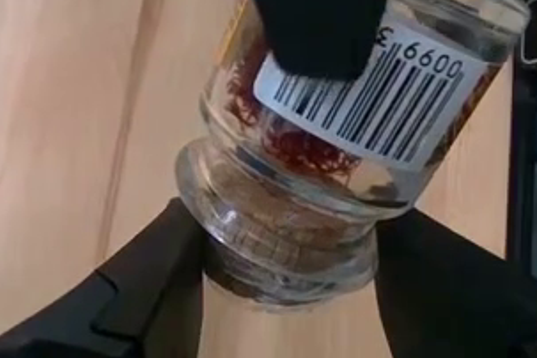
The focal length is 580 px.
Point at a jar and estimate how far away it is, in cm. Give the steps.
Location: (312, 163)
Edge pixels: (220, 50), (430, 180)
Size in pixels = √((430 - 220)² + (180 - 50)²) = 247 px
Physical size ≈ 3.6 cm
Depth = focal length × physical size / size in pixels = 580 × 3.6 / 247 = 8.5 cm
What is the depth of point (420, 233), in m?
0.087
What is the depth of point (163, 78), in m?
0.287
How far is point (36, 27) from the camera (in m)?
0.271
